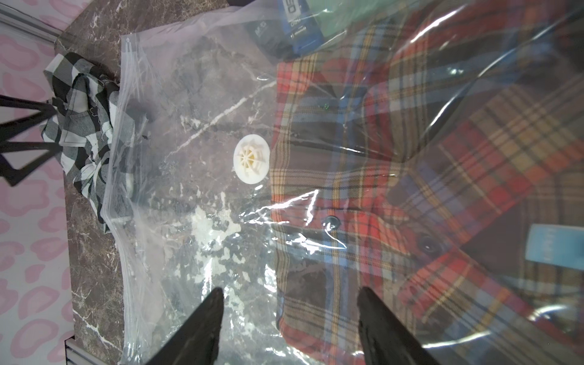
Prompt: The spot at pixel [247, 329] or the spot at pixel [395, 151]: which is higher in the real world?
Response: The spot at pixel [395, 151].

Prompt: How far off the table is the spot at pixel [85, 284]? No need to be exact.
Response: 0 centimetres.

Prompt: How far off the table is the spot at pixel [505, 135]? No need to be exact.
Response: 5 centimetres.

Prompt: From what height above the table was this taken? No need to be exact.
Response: 20 centimetres.

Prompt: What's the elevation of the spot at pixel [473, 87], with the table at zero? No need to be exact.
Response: 5 centimetres.

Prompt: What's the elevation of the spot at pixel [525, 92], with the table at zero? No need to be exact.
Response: 5 centimetres.

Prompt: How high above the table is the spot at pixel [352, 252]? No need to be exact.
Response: 3 centimetres.

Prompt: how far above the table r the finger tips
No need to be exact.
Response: 12 centimetres.

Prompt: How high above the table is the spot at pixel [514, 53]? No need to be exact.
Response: 5 centimetres.

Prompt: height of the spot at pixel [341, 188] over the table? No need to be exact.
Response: 4 centimetres.

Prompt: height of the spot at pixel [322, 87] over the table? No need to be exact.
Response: 4 centimetres.

